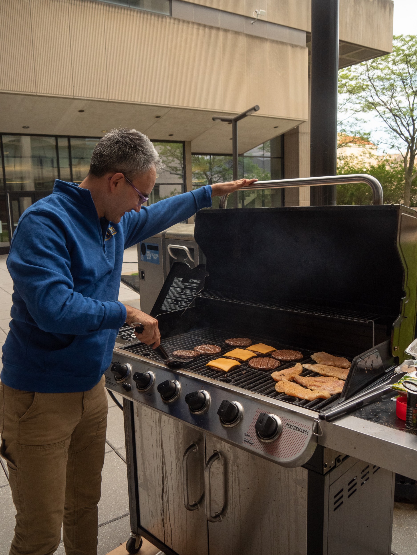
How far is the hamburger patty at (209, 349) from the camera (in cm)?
209.2
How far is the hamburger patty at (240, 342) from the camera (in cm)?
219.1
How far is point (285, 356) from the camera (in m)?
1.998
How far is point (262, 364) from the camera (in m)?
1.907
